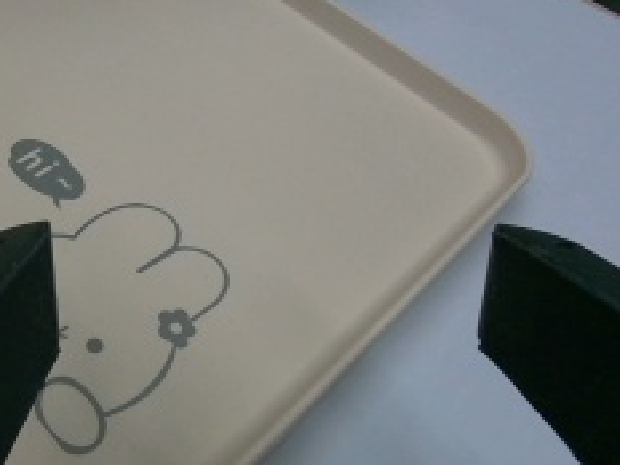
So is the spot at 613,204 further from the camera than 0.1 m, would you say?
Yep
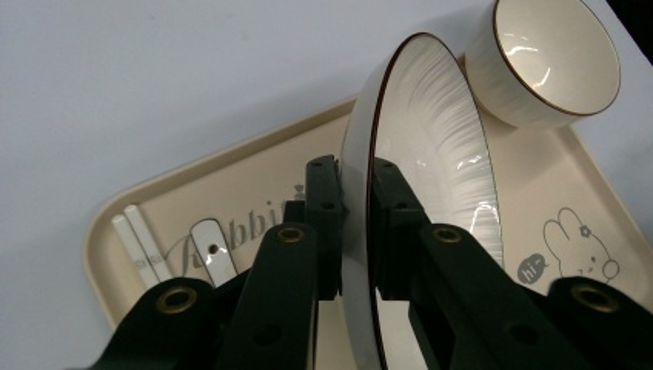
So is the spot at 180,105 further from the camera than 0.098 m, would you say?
Yep
